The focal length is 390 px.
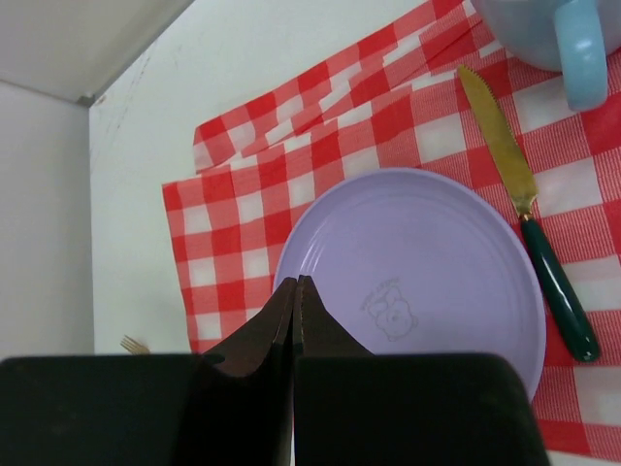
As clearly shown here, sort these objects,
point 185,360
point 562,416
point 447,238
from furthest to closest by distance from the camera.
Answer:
point 447,238
point 562,416
point 185,360

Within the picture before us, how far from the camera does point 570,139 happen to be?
0.702 ft

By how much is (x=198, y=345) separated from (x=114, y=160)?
38.1cm

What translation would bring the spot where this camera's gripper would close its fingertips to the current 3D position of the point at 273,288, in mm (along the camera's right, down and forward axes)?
(-29, 28, 190)

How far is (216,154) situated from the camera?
0.413 metres

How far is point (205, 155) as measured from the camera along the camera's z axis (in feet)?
1.374

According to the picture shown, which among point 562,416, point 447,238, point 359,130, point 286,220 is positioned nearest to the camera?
point 562,416

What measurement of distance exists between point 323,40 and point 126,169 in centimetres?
38.6

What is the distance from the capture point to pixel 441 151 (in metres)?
0.261

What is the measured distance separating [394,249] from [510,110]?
11.7cm

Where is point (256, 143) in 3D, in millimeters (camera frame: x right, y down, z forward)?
(-54, -90, 372)

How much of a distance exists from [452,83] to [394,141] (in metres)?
0.055

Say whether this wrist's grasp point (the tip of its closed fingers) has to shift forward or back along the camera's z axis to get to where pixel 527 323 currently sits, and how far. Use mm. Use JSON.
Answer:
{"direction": "forward", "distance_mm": 62}

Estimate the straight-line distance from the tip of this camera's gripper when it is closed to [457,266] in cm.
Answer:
14.0

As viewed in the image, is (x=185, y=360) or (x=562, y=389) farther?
(x=562, y=389)

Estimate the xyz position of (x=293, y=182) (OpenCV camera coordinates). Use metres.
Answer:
(-0.017, -0.049, 0.348)

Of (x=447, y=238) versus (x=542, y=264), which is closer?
(x=542, y=264)

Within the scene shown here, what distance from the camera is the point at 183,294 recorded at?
15.91 inches

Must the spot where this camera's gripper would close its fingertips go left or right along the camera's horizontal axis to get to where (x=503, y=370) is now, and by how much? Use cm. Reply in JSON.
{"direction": "right", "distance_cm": 2.2}

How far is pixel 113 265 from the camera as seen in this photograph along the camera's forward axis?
0.595 m

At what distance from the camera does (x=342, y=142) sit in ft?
1.025

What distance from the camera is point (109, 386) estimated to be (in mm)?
32

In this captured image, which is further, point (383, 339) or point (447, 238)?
point (383, 339)

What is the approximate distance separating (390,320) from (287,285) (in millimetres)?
165

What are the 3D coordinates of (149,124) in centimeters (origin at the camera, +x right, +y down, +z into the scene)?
(-23.2, -15.8, 54.4)

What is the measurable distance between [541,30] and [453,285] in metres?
0.149

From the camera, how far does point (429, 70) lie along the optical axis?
273 millimetres
